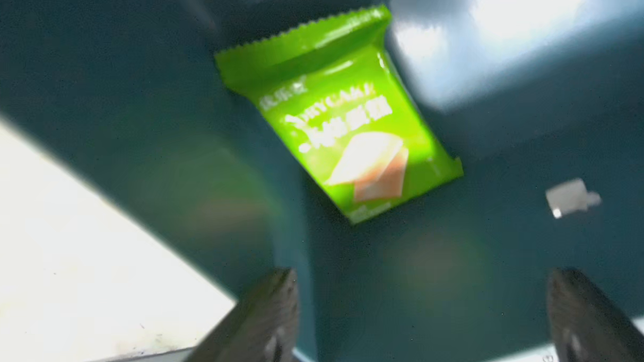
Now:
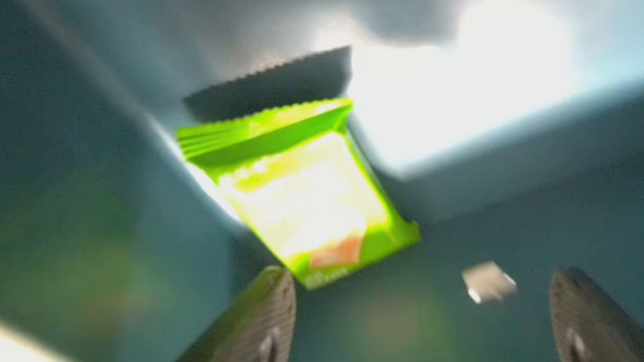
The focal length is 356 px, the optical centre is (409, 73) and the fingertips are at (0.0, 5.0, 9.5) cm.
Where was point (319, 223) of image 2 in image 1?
[360, 152]
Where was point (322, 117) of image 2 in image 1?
[359, 32]
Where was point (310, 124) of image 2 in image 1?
[347, 40]
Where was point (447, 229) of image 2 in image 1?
[494, 163]
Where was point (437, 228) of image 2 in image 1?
[481, 162]
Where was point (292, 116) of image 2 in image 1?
[328, 32]
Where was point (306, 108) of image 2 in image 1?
[342, 22]
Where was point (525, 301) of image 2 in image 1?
[607, 221]
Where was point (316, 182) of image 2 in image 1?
[356, 106]
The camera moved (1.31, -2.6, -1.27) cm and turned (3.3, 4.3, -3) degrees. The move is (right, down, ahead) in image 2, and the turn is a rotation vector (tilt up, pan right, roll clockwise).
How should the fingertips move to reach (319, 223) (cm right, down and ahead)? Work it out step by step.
Same point in image 1: (360, 152)
Lens distortion: small, but non-square pixels can throw off triangulation
Depth by eye ≈ 15.3 cm
Right of the camera ≈ -3.9 cm
Down from the camera ≈ 6.0 cm
From the fingertips = (right, down, depth) − fingertips = (-3.9, 6.0, 15.3) − (0.0, 5.0, 9.5) = (-3.9, 1.0, 5.8) cm
Between the fingers? no
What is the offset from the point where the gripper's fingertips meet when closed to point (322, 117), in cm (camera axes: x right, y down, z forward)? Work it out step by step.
Same point in image 1: (359, 32)
Lens distortion: small
Corrected for the turn = (359, 32) rotated by (-3.3, -4.3, 3) degrees = (333, 49)
Shift in y = 49 − 117 = -68 px
Pixels from centre = 49 − 73 = -24 px
Depth = (focal length × move down − pixels from centre × move ahead) / shift = (356 × (-2.6) − (-24) × (-1.27)) / (-68) = (-925.6 − 30.48) / (-68) = -956.08 / (-68) = 14.1 cm
Right of the camera = (x − centre x) × depth / focal length = (322 − 409) × 14.1 / 356 = -3.4 cm
Down from the camera = (y − centre y) × depth / focal length = (117 − 73) × 14.1 / 356 = 1.7 cm
From the fingertips = (right, down, depth) − fingertips = (-3.4, 1.7, 14.1) − (0.0, 5.0, 9.5) = (-3.4, -3.3, 4.6) cm
Between the fingers? no
